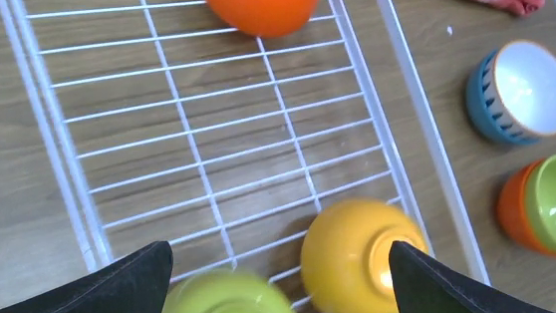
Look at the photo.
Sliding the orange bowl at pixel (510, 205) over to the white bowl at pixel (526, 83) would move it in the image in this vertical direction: up.
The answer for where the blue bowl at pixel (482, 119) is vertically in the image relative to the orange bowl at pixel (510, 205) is up.
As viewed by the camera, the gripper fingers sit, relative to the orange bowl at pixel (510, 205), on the left.
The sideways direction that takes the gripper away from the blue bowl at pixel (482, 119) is left.
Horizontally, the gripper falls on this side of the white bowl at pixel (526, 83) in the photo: left
